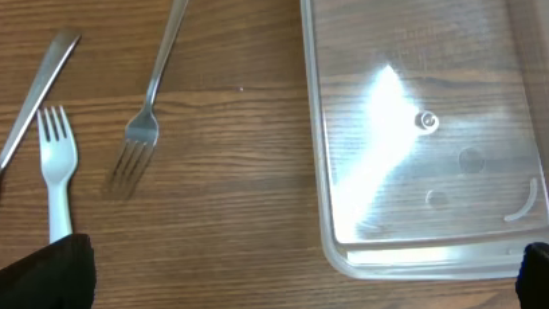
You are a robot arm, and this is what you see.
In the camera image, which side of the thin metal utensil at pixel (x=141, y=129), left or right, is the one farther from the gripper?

Left.

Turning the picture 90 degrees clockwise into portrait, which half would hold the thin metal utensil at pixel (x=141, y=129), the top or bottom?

Top.

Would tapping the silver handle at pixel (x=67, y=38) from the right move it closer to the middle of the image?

No.

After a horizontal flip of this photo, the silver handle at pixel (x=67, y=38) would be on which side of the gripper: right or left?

Right.

